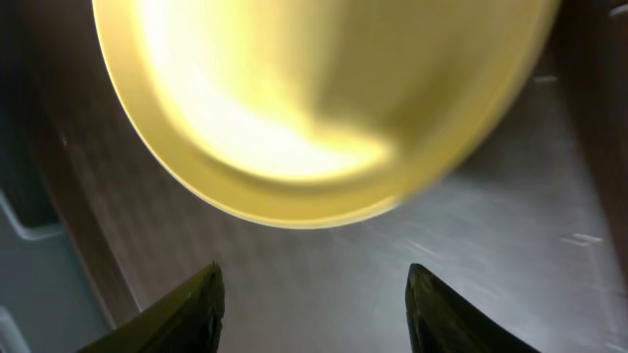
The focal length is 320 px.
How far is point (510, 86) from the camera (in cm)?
11.3
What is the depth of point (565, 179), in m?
0.116
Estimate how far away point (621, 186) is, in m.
0.108
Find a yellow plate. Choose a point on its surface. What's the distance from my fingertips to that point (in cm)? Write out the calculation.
Where the fingertips would meet: pixel (310, 292), depth ≈ 9.5 cm
Yellow plate: pixel (310, 104), depth ≈ 14.3 cm
Ahead = object depth - fingertip depth = 14.3 - 9.5 = 4.8 cm
Right of the fingertips ≈ 0.0 cm
Down from the fingertips ≈ -6.6 cm
Total distance = sqrt(ahead^2 + right^2 + down^2) = sqrt(4.8^2 + 0.0^2 + (-6.6)^2) = 8.2 cm
